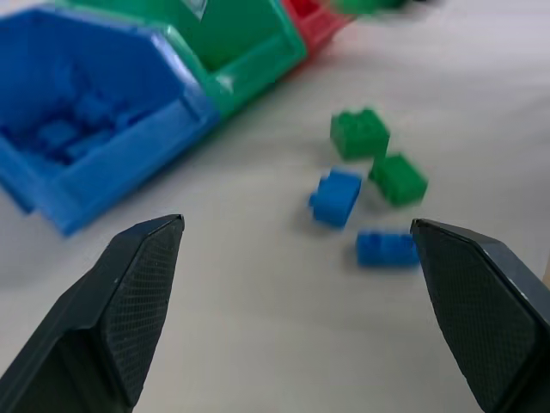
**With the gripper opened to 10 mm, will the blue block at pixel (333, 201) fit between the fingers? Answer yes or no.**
No.

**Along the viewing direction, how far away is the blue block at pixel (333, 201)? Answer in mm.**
197 mm.

